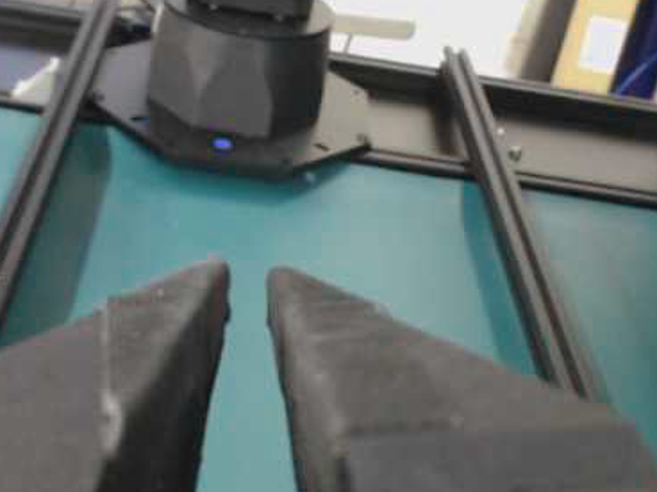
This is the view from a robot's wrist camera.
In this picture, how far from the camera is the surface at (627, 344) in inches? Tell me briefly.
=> Close to 28.1 in.
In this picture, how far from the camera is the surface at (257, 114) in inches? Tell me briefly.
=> Close to 31.1 in.
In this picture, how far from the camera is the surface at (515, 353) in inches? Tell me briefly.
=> Close to 26.8 in.
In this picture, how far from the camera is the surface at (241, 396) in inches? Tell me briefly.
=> Close to 23.5 in.
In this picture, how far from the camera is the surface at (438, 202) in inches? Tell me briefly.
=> Close to 32.5 in.
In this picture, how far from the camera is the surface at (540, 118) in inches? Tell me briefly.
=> Close to 39.1 in.
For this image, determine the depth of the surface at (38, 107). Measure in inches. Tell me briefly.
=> It's 31.9 in away.
